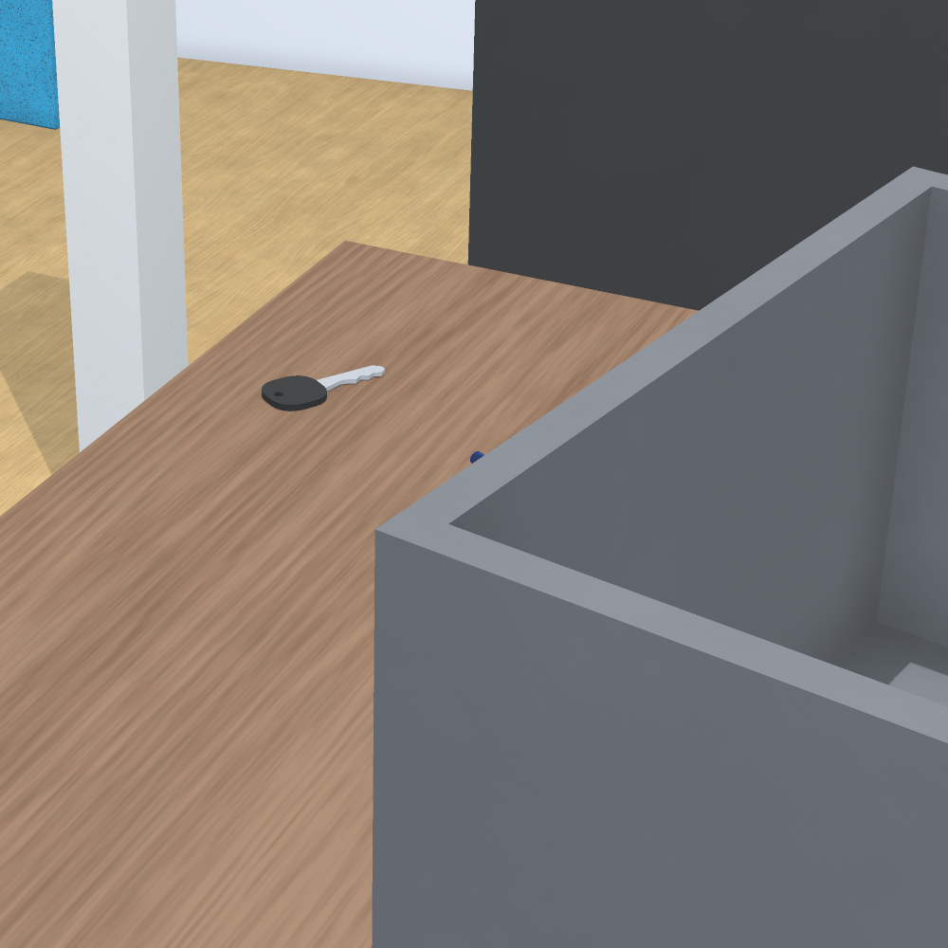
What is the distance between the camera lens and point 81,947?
2.266 ft

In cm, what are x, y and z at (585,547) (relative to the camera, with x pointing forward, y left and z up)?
(63.8, -3.0, -2.0)

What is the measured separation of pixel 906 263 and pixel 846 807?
0.976ft

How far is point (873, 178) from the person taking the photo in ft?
4.02

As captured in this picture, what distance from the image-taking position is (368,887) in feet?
2.36

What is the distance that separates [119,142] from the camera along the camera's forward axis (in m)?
2.20

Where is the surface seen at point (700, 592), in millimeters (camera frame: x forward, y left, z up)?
(711, -68, -35)

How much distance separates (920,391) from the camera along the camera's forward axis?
31.69 inches

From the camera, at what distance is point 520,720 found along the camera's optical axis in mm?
566

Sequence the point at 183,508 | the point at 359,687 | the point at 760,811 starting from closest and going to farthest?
the point at 760,811 < the point at 359,687 < the point at 183,508

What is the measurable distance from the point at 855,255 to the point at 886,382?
0.227 feet

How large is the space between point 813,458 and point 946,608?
4.30 inches

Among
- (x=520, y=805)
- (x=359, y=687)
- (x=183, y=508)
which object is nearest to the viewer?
(x=520, y=805)

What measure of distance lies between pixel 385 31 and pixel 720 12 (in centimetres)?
248.9

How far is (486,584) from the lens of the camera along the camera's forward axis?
0.56 meters

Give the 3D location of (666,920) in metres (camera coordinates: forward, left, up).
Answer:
(0.564, -0.046, -0.106)

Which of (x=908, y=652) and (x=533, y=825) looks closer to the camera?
(x=533, y=825)

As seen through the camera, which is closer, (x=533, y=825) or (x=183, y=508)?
(x=533, y=825)

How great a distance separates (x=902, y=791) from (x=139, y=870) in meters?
0.29

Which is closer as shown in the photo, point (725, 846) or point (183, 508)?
point (725, 846)

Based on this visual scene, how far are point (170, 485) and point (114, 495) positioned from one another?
22 millimetres

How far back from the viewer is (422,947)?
61.8 cm

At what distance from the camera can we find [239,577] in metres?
0.87
